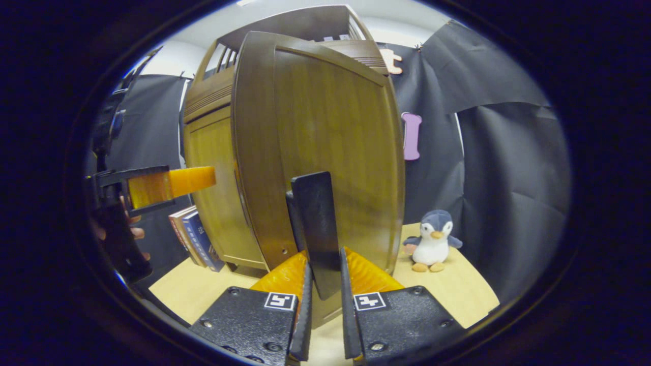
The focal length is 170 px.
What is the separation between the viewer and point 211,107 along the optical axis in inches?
5.25

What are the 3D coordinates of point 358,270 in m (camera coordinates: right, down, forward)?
(0.020, 0.059, 0.087)

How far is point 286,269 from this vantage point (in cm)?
8.8

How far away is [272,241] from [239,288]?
0.160 ft

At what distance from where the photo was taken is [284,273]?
82 mm

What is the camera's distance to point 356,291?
0.218ft

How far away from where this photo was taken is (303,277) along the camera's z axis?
0.08 metres

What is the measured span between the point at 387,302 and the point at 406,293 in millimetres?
12

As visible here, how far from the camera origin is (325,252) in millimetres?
100

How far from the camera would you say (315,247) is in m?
0.10

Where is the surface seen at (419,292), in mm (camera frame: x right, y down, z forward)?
(44, 57, 52)

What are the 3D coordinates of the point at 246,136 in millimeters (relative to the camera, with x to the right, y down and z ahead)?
(-47, -34, 83)

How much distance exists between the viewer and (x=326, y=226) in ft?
0.33

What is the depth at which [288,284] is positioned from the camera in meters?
0.07
